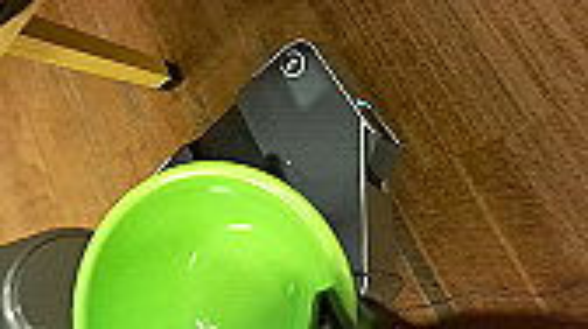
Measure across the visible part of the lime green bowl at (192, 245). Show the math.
True span ≈ 12.9 cm
Endpoints: (89, 245), (337, 245)
Apparent span = 337 − 89 = 248 px
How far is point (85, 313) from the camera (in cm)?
15.8
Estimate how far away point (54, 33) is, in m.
0.782
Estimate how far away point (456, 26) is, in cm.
78.1
